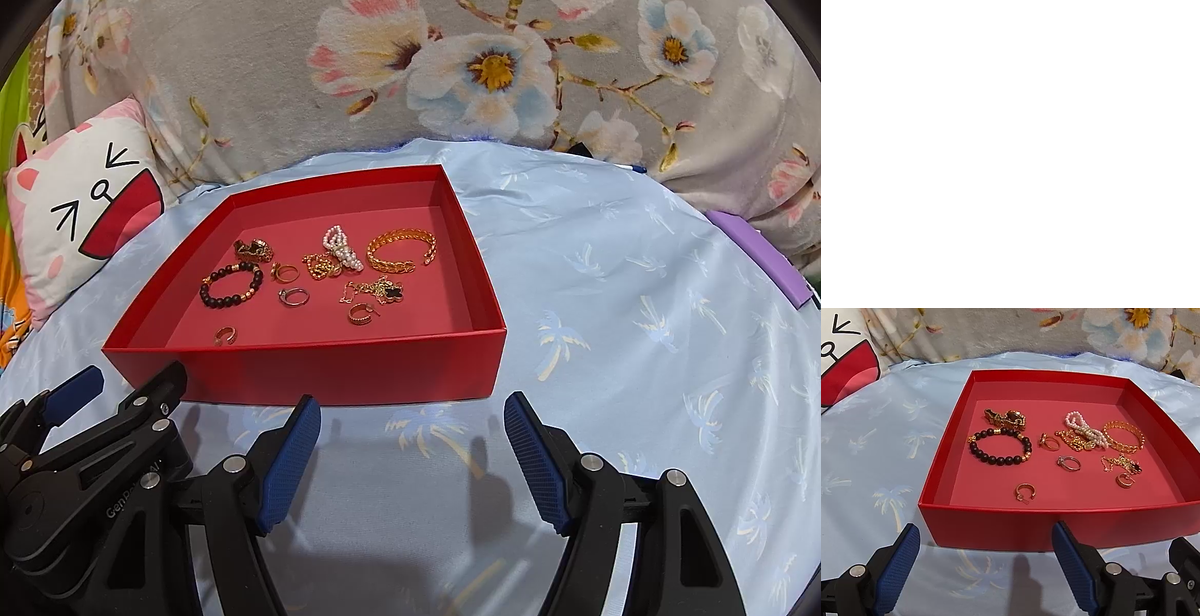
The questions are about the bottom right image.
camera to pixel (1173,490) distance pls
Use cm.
approximately 19.3 cm
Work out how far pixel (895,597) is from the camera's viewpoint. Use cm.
approximately 6.9 cm
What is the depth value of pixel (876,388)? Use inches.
approximately 14.0 in
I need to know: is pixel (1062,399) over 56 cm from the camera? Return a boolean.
false
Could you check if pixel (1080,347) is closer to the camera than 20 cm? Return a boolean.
false
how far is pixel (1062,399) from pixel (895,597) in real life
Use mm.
approximately 318 mm
